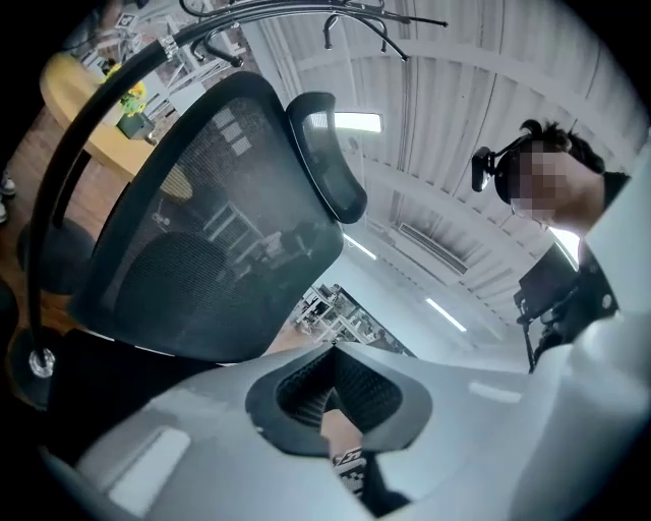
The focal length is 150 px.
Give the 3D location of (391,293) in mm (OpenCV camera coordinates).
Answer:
(1466, 695, 3397)

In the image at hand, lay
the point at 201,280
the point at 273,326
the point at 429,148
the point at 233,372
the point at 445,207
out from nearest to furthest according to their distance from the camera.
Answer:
the point at 233,372 < the point at 201,280 < the point at 273,326 < the point at 429,148 < the point at 445,207

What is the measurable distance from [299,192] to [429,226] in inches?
92.80

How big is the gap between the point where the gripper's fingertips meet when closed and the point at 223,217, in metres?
0.233

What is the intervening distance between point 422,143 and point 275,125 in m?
1.853

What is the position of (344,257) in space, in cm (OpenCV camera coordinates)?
(40.5, -14.2, 378.2)

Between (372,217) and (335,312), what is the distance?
6.662 ft

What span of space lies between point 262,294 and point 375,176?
235.6 cm

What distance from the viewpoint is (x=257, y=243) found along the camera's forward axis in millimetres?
270

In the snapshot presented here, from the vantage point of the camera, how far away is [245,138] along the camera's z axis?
0.585 feet

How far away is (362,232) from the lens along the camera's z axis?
324.0 centimetres

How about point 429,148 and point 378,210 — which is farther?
point 378,210

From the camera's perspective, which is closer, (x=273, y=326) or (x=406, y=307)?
(x=273, y=326)

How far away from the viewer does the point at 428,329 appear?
2920 millimetres

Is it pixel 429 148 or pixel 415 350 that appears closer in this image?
pixel 429 148

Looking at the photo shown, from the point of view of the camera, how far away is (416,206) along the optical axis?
76.31 inches

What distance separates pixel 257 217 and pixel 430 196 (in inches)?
82.13

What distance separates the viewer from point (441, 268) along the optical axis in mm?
2077

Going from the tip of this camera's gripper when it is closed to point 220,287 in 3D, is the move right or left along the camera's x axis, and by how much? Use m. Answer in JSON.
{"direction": "left", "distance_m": 0.200}

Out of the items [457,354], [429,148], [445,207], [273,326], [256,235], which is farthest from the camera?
[457,354]

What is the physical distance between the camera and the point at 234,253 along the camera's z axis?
0.796 feet

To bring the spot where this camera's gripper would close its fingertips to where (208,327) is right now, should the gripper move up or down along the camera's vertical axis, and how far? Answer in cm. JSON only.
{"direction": "down", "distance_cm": 7.2}

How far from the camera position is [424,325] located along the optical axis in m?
2.977

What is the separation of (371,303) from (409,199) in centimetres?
225.5

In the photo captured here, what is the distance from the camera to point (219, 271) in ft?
0.755

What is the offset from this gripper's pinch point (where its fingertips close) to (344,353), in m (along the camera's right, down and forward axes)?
(0.002, 0.003, -0.022)

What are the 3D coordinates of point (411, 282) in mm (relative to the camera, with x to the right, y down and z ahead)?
(1888, 423, 3227)
